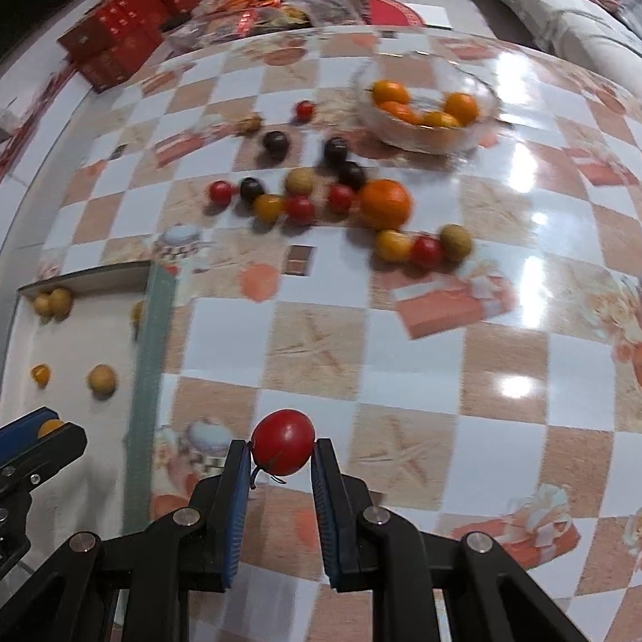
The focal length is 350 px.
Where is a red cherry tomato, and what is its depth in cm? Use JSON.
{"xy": [283, 442], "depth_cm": 11.0}
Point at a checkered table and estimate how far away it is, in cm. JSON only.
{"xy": [456, 430], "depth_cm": 19.4}
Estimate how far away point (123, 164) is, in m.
0.340
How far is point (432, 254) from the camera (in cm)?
20.3
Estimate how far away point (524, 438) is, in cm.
17.9
